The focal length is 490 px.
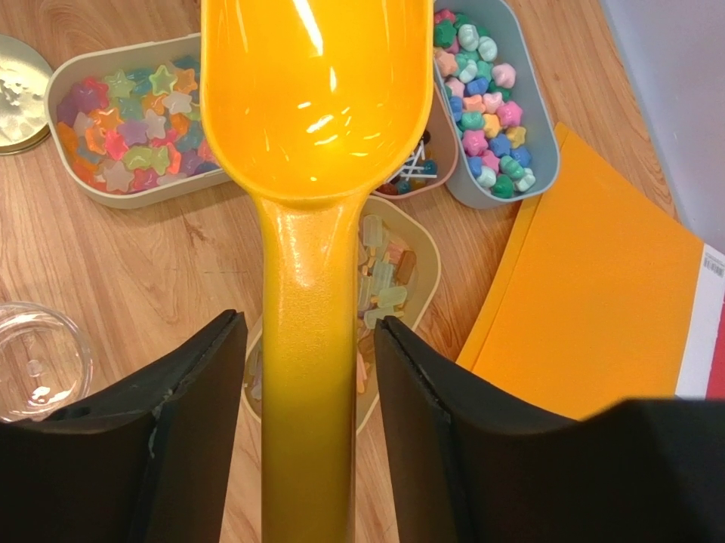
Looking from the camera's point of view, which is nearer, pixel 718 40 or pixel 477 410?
pixel 477 410

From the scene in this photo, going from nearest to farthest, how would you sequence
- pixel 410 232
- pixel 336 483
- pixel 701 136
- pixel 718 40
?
pixel 336 483 < pixel 410 232 < pixel 718 40 < pixel 701 136

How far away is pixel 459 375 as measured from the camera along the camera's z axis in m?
0.10

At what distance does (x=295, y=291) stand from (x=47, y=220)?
0.29m

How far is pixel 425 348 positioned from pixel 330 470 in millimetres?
39

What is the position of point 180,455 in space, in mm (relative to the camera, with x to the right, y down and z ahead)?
(-30, 31, 78)

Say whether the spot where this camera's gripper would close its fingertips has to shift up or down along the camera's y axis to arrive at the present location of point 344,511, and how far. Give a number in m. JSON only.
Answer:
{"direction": "down", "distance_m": 0.044}

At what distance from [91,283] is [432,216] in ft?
0.94

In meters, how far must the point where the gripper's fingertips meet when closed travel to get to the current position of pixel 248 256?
0.24

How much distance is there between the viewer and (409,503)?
9.7cm

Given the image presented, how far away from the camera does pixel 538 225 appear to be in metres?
0.46

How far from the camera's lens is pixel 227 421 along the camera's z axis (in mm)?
120

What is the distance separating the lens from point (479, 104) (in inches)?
17.87

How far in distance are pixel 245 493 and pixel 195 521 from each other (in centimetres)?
29.7

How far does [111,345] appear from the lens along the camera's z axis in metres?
0.33

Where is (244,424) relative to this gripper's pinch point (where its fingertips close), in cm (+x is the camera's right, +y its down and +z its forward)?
(-7.3, 9.9, 21.3)

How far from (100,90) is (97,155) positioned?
0.166ft

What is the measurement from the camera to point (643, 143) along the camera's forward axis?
0.56 meters

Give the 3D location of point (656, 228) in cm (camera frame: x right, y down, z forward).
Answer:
(30.4, -4.4, 53.7)

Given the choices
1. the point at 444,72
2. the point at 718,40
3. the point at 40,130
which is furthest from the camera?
the point at 718,40

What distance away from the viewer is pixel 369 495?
395mm

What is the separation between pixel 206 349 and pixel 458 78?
415 millimetres

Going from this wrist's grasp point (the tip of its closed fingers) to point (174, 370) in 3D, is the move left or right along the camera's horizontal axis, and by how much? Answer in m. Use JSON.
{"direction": "left", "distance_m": 0.021}

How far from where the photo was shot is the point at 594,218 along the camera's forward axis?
50.0 centimetres

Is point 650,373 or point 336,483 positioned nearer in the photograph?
point 336,483

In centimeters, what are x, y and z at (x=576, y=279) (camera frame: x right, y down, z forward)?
(19.4, 0.7, 46.6)

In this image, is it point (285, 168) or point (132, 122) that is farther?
point (132, 122)
